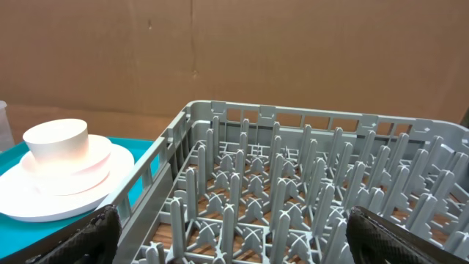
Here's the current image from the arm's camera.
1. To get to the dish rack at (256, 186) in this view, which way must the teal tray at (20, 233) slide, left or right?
right
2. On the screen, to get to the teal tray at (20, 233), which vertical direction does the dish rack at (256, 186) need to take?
down
